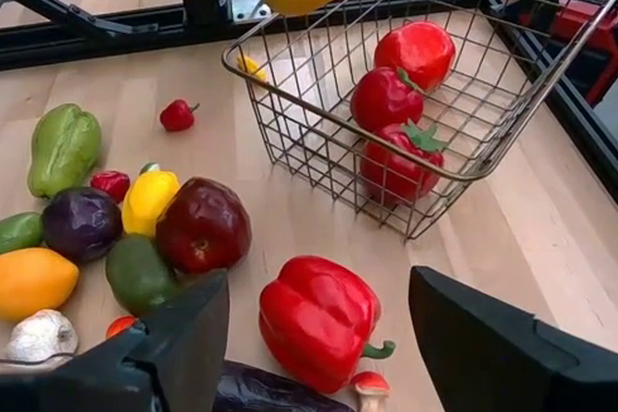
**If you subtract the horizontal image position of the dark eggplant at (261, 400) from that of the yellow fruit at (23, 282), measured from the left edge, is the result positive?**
No.

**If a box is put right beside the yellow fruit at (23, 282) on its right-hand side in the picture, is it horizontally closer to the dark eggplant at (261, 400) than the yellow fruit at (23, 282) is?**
Yes.

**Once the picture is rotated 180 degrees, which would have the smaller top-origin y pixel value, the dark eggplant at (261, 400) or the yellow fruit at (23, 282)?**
The dark eggplant.

